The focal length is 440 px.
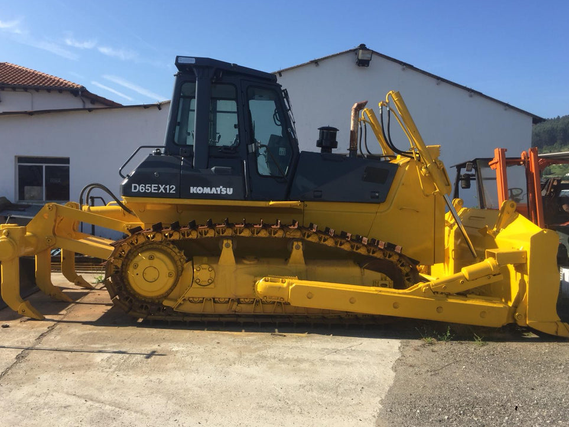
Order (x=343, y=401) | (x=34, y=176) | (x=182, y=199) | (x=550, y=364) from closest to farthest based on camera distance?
1. (x=343, y=401)
2. (x=550, y=364)
3. (x=182, y=199)
4. (x=34, y=176)

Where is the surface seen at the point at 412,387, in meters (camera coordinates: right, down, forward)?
(1.11, 1.50, 3.79)

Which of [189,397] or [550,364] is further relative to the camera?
[550,364]

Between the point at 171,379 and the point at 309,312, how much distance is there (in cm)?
196

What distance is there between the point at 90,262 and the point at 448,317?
717 centimetres

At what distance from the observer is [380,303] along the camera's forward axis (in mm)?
4870

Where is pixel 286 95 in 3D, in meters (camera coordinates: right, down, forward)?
(0.03, -1.56, 5.75)

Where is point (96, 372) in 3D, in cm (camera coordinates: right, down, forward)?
(-173, 146, 401)

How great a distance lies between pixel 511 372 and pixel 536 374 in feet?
0.70

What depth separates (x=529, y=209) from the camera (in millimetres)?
7398

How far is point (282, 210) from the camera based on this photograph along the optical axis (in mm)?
5402

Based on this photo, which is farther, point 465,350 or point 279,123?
point 279,123

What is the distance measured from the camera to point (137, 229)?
5253 millimetres

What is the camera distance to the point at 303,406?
3.46m

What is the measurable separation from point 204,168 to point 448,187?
2.96m

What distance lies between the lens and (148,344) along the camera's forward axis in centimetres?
473

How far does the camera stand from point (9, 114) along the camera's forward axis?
13.3 metres

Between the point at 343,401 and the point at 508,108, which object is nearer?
the point at 343,401

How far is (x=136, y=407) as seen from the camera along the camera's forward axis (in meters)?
3.39

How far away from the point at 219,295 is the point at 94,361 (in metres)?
1.53

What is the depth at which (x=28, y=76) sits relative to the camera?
18562mm

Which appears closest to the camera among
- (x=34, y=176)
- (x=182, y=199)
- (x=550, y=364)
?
(x=550, y=364)

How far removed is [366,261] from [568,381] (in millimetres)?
2312
